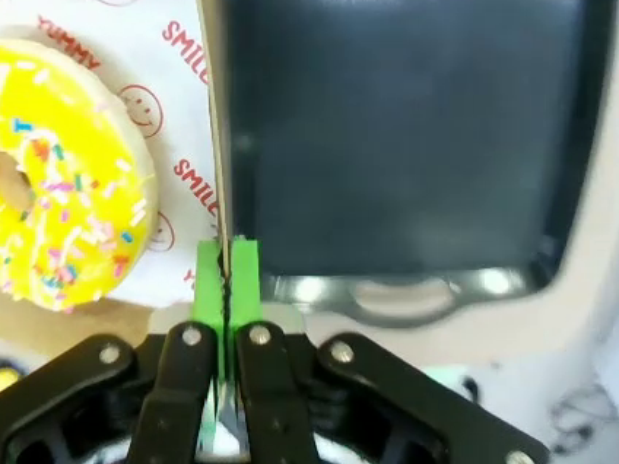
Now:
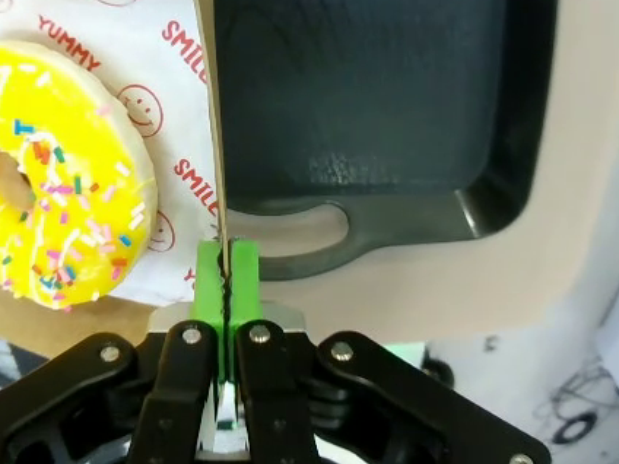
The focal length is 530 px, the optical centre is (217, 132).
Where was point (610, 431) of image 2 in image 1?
[605, 442]
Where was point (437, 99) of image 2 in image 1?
[510, 213]
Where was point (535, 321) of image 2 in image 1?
[556, 349]
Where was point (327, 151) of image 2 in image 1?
[440, 246]
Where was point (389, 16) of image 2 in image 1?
[489, 164]
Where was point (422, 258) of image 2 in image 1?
[487, 310]
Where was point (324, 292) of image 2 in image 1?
[422, 334]
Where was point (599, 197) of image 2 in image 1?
[604, 266]
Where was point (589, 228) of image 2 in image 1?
[596, 286]
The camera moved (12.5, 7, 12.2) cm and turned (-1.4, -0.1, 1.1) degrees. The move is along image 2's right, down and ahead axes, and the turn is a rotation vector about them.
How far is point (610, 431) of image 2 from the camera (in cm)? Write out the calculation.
Same point in image 1: (605, 442)
Lens distortion: too large to triangulate
Depth by eye: about 171.8 cm
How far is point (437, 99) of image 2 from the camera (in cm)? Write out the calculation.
Same point in image 1: (510, 213)
Lens distortion: too large to triangulate
Depth by eye: about 26.8 cm
